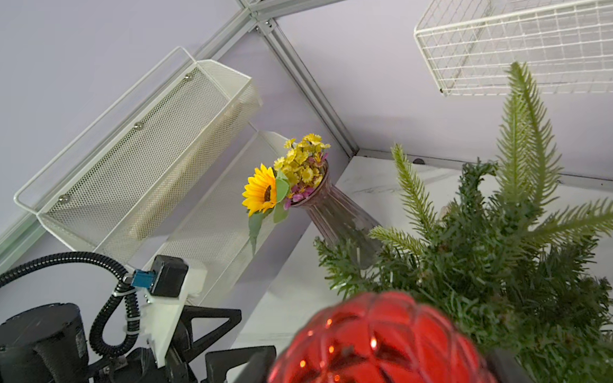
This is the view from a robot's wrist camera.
Say the depth of the spot at (568, 347). Reply in plain English.
Answer:
It's about 6.4 inches away.
What margin of depth does the spot at (318, 180) have over the spot at (208, 372)? Reply in plain English.
Answer:
Just about 7.6 inches.
At what distance from the camera does the spot at (556, 220) appear? Reply in plain English.
Answer:
Approximately 7.7 inches.
Please tell me the depth of the spot at (280, 38) as seen from the camera. Reply in plain English.
Answer:
It's roughly 30.1 inches from the lens.
the depth at the spot at (80, 235)? Reply in plain English.
Answer:
Looks like 24.1 inches.
In this picture, how far from the camera is the spot at (364, 14)? Reply in plain English.
Answer:
The camera is 22.7 inches from the spot at (364, 14).
Roughly how far is the spot at (280, 38) from the spot at (364, 14) in the actual scene? Reply in plain English.
Answer:
Around 9.5 inches.
